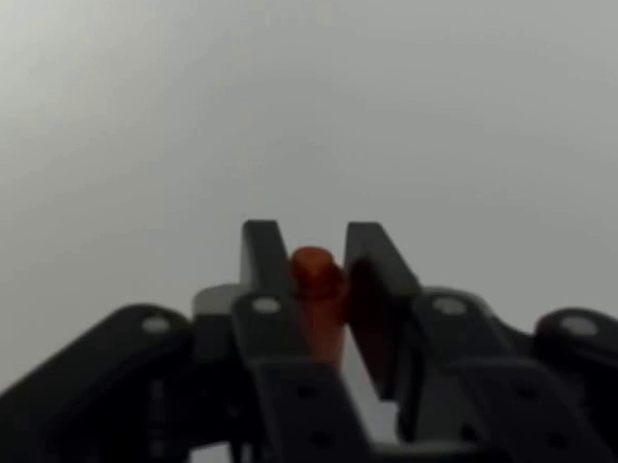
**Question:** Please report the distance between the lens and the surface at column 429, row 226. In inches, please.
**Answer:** Maybe 9.9 in.

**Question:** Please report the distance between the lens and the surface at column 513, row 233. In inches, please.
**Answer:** Maybe 10.1 in.

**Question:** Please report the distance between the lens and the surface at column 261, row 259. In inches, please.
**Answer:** Maybe 5.8 in.

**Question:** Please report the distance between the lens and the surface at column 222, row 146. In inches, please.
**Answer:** Maybe 9.2 in.

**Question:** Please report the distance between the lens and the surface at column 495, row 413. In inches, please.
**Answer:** Maybe 4.0 in.

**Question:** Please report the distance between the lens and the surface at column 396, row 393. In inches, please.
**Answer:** Maybe 5.7 in.

